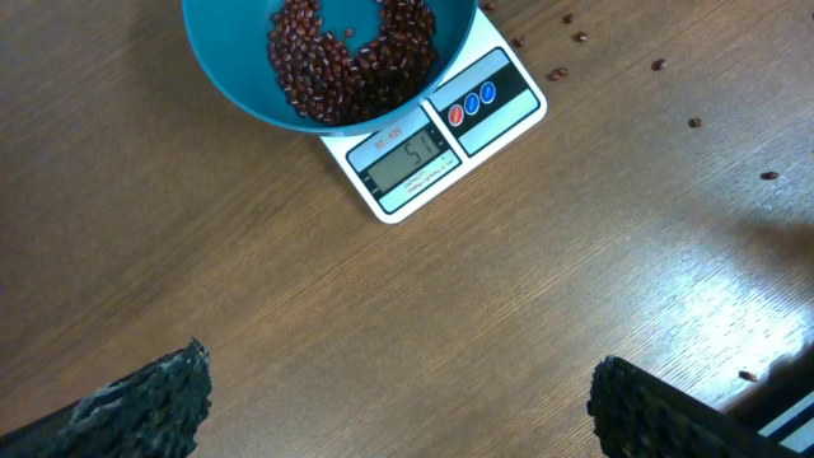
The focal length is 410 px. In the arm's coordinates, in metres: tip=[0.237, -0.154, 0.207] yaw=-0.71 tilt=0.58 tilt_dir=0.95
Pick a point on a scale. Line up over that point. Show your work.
Scale: at (405, 160)
Where the gripper would land: (421, 309)
Offset right in the image ≈ -0.013 m
Offset up in the image ≈ 0.109 m
Image right, in the arm's axes = (cos(yaw), sin(yaw)) = (cos(-0.71), sin(-0.71)) = (0.758, -0.652)
Image up, in the arm's axes = (-sin(yaw), cos(yaw)) = (0.652, 0.758)
Move = offset right * image right + offset up * image up = -0.013 * (0.758, -0.652) + 0.109 * (0.652, 0.758) = (0.061, 0.091) m
New position = tip + move = (0.237, -0.154) + (0.061, 0.091) = (0.298, -0.063) m
Length of the move = sqrt(0.061^2 + 0.091^2) = 0.110 m
Lined up before the move (within 0.02 m)? 0.110 >= 0.02, so no
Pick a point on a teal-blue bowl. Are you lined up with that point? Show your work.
Teal-blue bowl: at (227, 23)
Where the gripper would land: (421, 309)
Offset right in the image ≈ -0.135 m
Offset up in the image ≈ 0.197 m
Image right, in the arm's axes = (cos(yaw), sin(yaw)) = (cos(-0.71), sin(-0.71)) = (0.758, -0.652)
Image up, in the arm's axes = (-sin(yaw), cos(yaw)) = (0.652, 0.758)
Move = offset right * image right + offset up * image up = -0.135 * (0.758, -0.652) + 0.197 * (0.652, 0.758) = (0.026, 0.237) m
New position = tip + move = (0.237, -0.154) + (0.026, 0.237) = (0.263, 0.083) m
Length of the move = sqrt(0.026^2 + 0.237^2) = 0.238 m
Lined up (within 0.02 m)? 0.238 >= 0.02, so no
